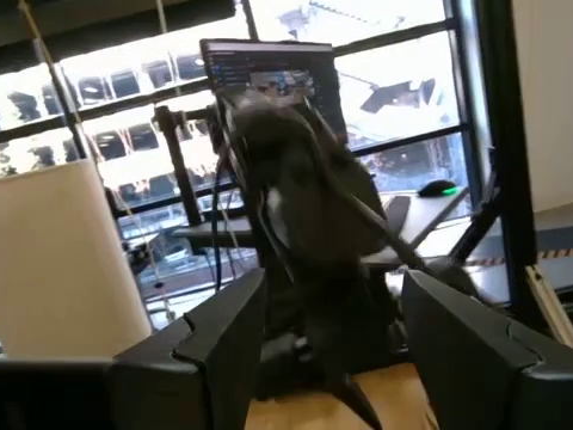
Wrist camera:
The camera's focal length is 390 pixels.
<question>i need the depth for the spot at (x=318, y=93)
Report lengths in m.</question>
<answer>Around 1.336 m.</answer>
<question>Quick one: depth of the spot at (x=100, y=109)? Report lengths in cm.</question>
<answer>About 306.0 cm.</answer>
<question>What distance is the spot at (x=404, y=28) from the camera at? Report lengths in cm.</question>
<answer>314.1 cm from the camera.</answer>
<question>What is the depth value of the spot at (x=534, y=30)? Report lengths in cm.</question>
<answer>Roughly 287.9 cm from the viewpoint.</answer>
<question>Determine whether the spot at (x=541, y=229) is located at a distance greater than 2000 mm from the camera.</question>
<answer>yes</answer>
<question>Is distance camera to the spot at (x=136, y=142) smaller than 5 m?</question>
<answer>yes</answer>
